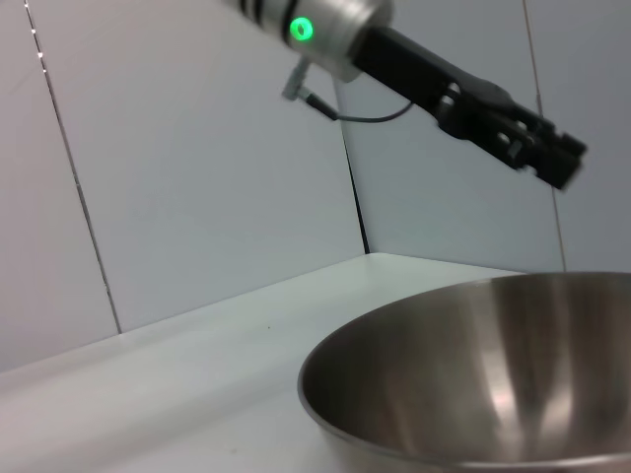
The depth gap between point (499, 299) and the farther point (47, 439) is 13 cm.
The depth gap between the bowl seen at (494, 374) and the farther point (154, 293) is 47 cm.
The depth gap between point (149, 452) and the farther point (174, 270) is 40 cm.
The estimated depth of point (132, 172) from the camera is 82 cm.
